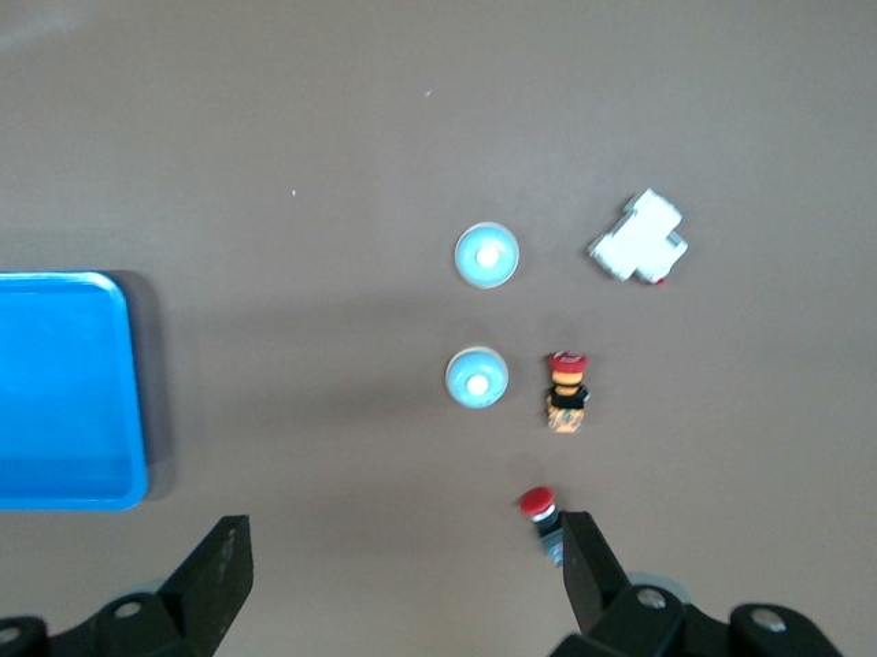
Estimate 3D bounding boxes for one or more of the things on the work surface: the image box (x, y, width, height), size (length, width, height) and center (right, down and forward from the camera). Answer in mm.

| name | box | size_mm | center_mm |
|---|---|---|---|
| blue round button | [455, 222, 64, 67] | [60, 60, 32] | [49, -73, 524] |
| blue round button | [445, 346, 63, 63] | [58, 55, 37] | [38, 48, 541] |
| toy figure with red hat | [547, 352, 42, 81] | [77, 38, 30] | [131, 63, 541] |

